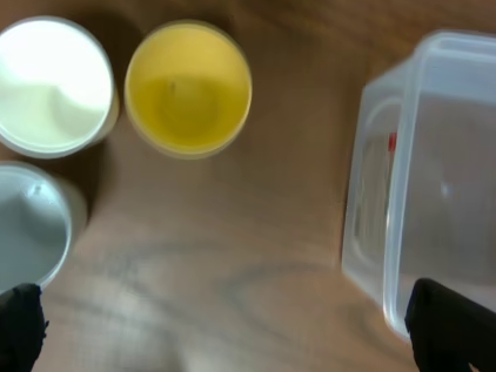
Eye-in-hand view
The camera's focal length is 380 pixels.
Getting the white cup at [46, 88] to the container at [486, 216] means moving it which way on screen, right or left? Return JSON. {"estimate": "right"}
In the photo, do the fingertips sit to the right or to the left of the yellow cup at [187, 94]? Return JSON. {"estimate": "right"}
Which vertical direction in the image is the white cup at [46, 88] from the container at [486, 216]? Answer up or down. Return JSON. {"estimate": "up"}
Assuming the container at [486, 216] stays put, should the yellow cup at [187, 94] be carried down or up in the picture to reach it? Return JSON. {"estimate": "down"}
